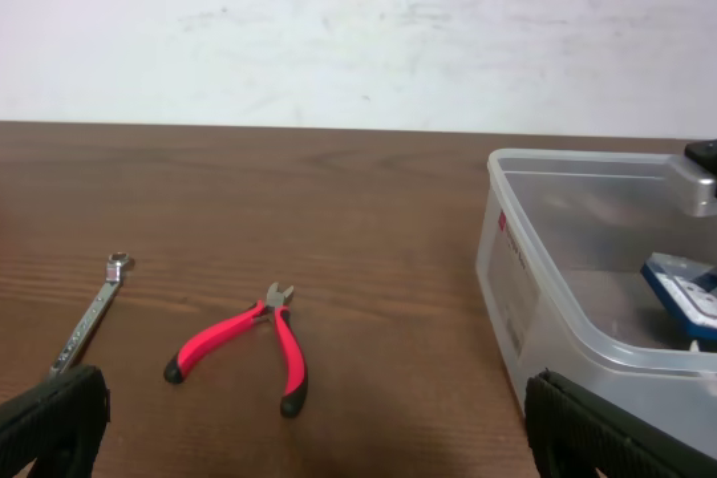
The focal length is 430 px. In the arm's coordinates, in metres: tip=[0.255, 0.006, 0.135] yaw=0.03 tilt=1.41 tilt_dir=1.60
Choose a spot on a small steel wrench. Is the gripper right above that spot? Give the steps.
Small steel wrench: pixel (89, 319)
Going straight down, the gripper lands: below the image
Error right in the image ≈ -0.156 m
Error up in the image ≈ 0.153 m
Image right, in the arm's axes = (cos(yaw), sin(yaw)) = (cos(0.03), sin(0.03)) = (1.000, 0.030)
Image up, in the arm's axes = (-sin(yaw), cos(yaw)) = (-0.030, 1.000)
Move = error right × image right + error up × image up = -0.156 × (1.000, 0.030) + 0.153 × (-0.030, 1.000) = (-0.161, 0.148) m
Goal = tip + move = (0.255, 0.006) + (-0.161, 0.148) = (0.094, 0.154) m
Distance to move = √((-0.161)² + 0.148²) = 0.219 m
Lined up (within 0.02 m)? 0.219 ≥ 0.02, so no
